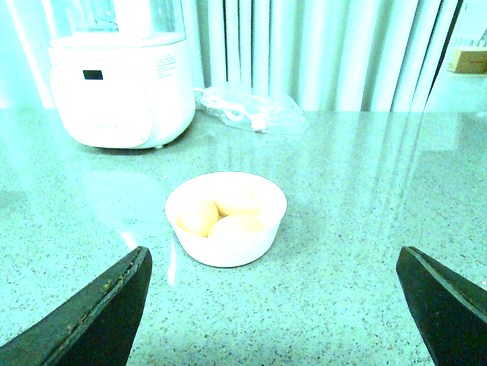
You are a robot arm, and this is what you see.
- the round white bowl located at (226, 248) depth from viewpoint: 26 centimetres.
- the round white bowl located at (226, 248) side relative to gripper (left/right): Left.
